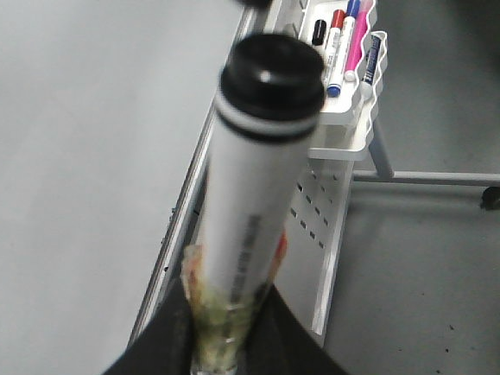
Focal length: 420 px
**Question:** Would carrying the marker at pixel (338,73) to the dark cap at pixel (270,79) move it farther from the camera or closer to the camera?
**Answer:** closer

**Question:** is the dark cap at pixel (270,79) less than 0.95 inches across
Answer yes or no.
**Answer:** Yes

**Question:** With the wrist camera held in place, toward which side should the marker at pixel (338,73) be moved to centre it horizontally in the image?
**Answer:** left

